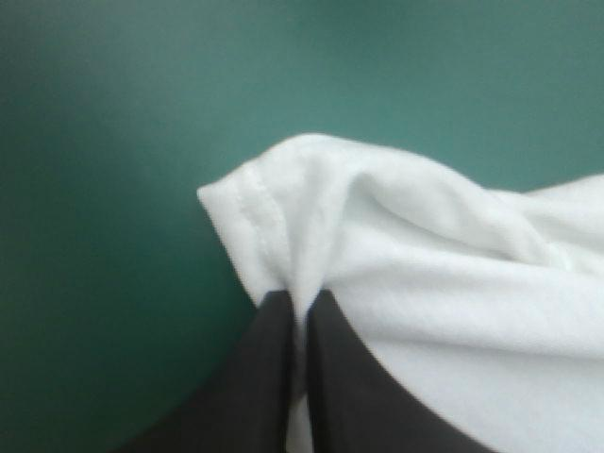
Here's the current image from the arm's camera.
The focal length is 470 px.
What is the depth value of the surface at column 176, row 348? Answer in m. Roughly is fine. Looks like 0.12 m.
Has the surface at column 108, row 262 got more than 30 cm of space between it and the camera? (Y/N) N
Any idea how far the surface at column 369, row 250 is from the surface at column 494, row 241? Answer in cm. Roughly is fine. 3 cm
